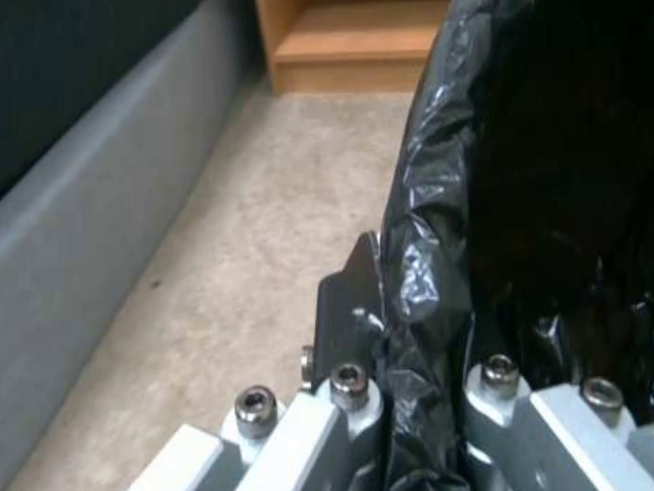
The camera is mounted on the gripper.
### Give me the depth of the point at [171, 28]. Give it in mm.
712 millimetres.

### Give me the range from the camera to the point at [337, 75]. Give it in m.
0.912 metres.

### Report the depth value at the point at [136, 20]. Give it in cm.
63.5 centimetres.

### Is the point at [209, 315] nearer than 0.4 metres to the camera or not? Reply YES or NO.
NO.

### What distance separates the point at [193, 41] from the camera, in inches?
30.0 inches.

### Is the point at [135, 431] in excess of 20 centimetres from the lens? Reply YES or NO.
YES.

